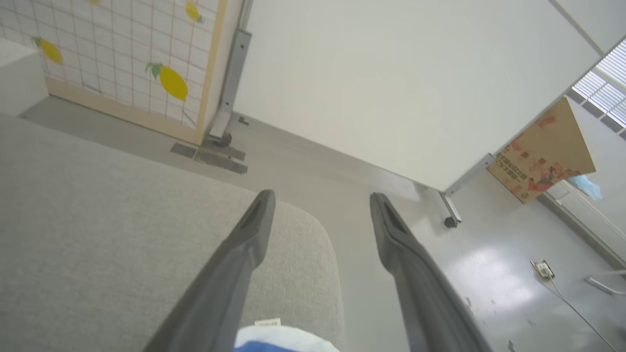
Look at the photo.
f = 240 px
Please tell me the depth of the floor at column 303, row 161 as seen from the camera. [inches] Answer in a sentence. The camera sees the floor at column 303, row 161 at a depth of 41 in.
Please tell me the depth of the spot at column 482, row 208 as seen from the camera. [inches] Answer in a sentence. The camera sees the spot at column 482, row 208 at a depth of 56 in.
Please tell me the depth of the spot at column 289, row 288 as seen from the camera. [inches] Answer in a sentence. The camera sees the spot at column 289, row 288 at a depth of 11 in.
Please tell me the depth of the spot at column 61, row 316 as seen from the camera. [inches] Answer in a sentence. The camera sees the spot at column 61, row 316 at a depth of 7 in.
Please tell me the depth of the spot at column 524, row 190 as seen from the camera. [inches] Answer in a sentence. The camera sees the spot at column 524, row 190 at a depth of 68 in.
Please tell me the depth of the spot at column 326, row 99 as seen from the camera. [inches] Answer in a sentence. The camera sees the spot at column 326, row 99 at a depth of 36 in.
